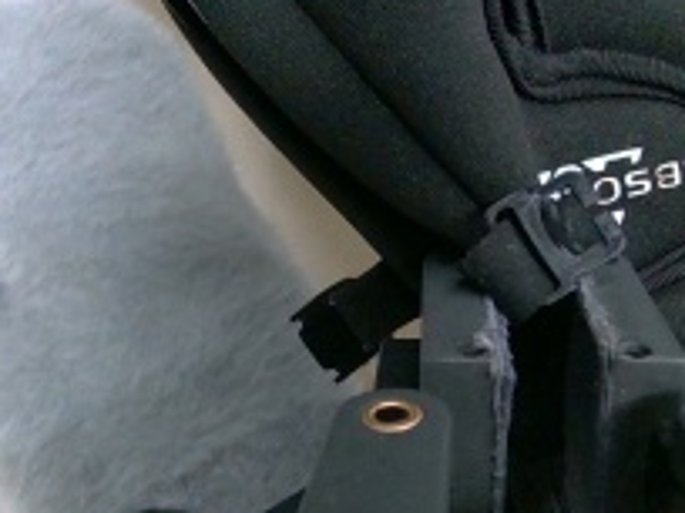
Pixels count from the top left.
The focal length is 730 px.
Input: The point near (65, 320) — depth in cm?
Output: around 19.4cm
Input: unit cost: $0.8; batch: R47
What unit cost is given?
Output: $0.8
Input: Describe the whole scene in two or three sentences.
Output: A black fabric item with white lettering, raised cord-like trim and a plastic buckle fills the upper right. Dark gripper parts, one with a brass-coloured ring, reach in from the bottom. A soft, pale grey fuzzy surface covers the left side, with a strip of beige showing between it and the black item.
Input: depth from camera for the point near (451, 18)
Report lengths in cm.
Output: around 9.2cm
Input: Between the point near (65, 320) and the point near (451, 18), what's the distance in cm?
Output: around 13.8cm
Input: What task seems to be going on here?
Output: Gripping or handling a black strapped item
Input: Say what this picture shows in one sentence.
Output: A dark gripper is up close to a black padded fabric item with a strap and plastic buckle, next to something grey and fuzzy.
